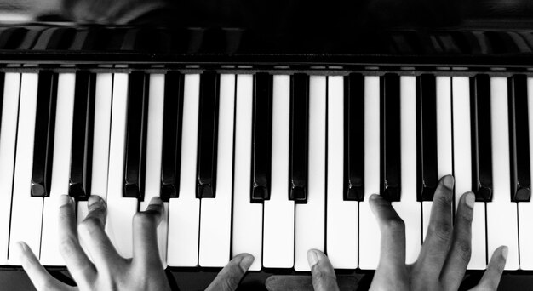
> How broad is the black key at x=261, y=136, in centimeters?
1.3 cm
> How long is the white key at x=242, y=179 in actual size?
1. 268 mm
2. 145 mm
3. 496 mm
2
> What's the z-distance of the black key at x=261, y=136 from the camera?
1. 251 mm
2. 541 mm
2
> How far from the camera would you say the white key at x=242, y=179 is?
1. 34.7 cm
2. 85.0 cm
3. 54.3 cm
3
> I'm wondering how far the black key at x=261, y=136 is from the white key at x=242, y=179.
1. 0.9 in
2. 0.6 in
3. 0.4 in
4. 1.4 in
4
